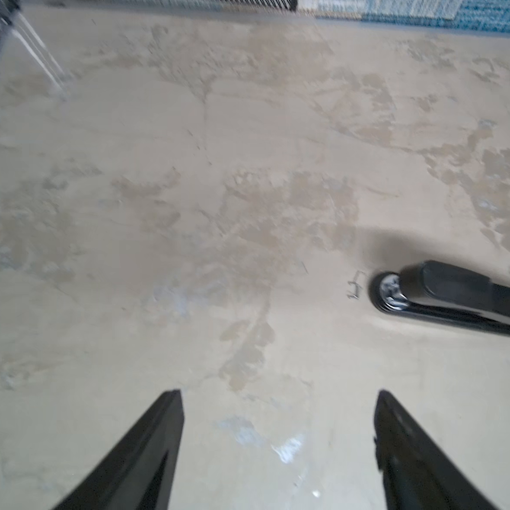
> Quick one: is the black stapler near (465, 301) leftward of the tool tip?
No.
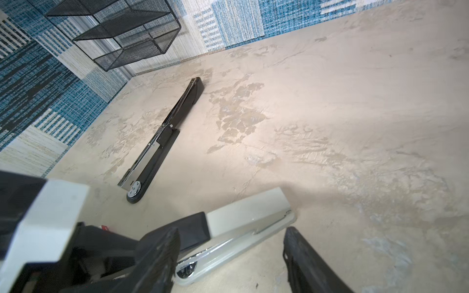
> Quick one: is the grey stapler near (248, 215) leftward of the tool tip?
No.
